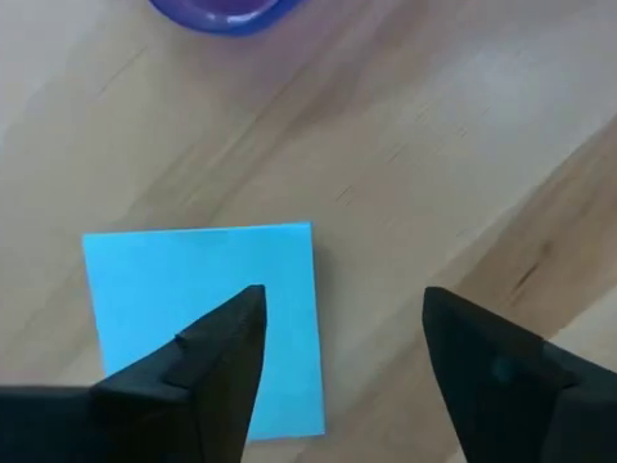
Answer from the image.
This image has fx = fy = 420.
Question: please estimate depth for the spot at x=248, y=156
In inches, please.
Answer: Somewhere near 5.5 in.

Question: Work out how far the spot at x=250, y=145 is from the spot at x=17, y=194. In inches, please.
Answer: Looks like 3.3 in.

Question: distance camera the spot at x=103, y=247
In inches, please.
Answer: The depth is 5.5 in.

